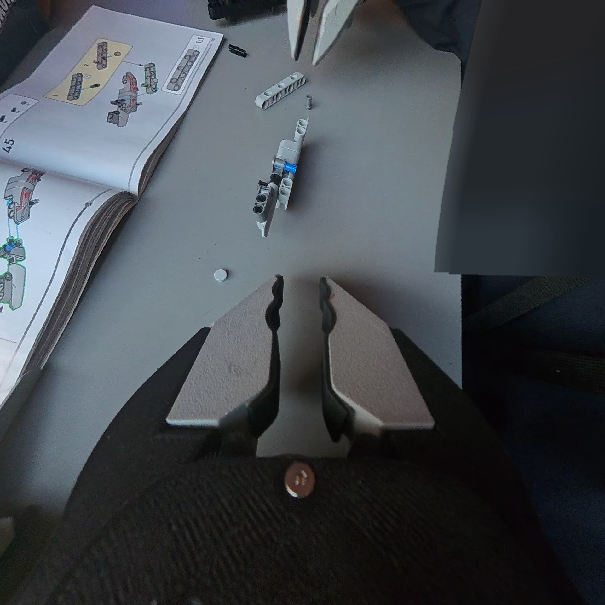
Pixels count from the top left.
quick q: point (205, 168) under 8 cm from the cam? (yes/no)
no
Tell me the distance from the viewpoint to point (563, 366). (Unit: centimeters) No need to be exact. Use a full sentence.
The z-distance from the camera to point (563, 366) is 14 cm.
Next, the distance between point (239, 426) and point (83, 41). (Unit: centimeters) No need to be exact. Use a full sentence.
The real-world distance between point (239, 426) and point (83, 41) is approximately 35 cm.
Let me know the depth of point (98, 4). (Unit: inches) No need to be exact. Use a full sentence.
Point (98, 4) appears at a camera distance of 10 in.
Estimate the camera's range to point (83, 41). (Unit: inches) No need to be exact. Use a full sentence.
From the lens, point (83, 41) is about 9 in away.
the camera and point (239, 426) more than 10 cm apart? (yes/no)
no
